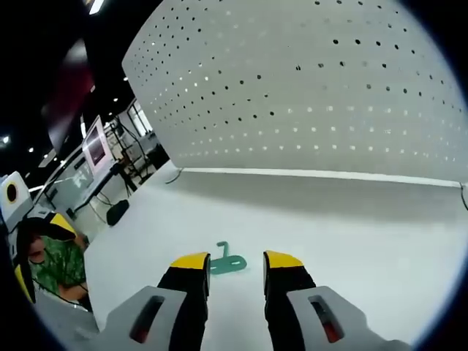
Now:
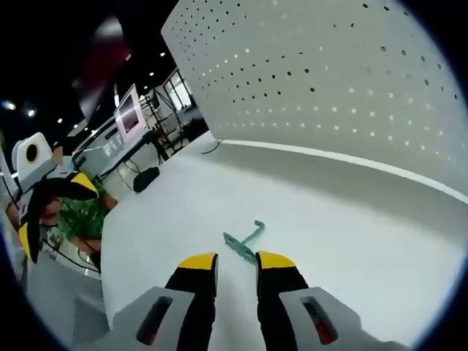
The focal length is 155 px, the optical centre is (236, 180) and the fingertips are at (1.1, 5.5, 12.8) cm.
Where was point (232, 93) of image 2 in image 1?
[190, 122]
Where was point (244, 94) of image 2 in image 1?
[202, 123]
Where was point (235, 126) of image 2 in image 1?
[196, 154]
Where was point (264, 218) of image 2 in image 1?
[231, 238]
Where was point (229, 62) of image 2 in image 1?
[185, 93]
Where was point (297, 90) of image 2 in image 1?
[257, 114]
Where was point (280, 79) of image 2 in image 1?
[240, 104]
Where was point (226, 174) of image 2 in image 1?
[190, 202]
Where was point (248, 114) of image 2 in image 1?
[208, 141]
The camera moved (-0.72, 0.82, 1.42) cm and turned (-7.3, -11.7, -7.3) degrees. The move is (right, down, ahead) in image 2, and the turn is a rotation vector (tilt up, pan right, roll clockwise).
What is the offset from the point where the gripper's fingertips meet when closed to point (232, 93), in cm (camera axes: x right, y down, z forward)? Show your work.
Same point in image 1: (190, 122)
Lens distortion: too large to triangulate
Estimated depth: about 25.1 cm
Right of the camera: about -0.8 cm
Down from the camera: about -16.0 cm
From the fingertips = (right, down, depth) - fingertips = (-0.8, -16.0, 25.1) - (1.1, 5.5, 12.8) = (-1.9, -21.5, 12.3) cm
Between the fingers? no
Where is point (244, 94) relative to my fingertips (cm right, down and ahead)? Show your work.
Same point in image 1: (202, 123)
Lens distortion: too large to triangulate
Estimated depth: about 23.5 cm
Right of the camera: about 1.4 cm
Down from the camera: about -14.7 cm
From the fingertips = (right, down, depth) - fingertips = (1.4, -14.7, 23.5) - (1.1, 5.5, 12.8) = (0.3, -20.2, 10.7) cm
Between the fingers? no
